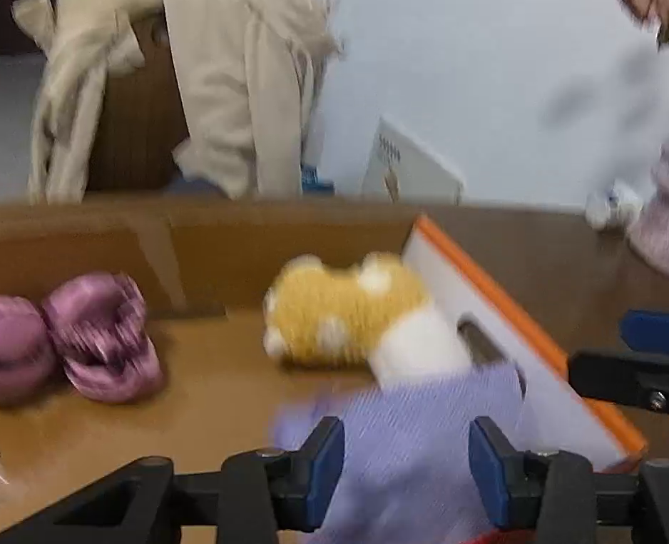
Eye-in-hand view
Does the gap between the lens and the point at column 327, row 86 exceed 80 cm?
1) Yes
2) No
1
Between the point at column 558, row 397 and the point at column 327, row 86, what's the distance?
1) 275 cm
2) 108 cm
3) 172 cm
3
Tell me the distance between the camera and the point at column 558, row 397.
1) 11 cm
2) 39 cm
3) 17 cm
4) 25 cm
4
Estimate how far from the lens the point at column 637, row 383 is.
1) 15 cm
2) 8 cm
1
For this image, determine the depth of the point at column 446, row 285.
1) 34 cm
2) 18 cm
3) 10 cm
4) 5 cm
1
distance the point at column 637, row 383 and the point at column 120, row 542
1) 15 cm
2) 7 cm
1
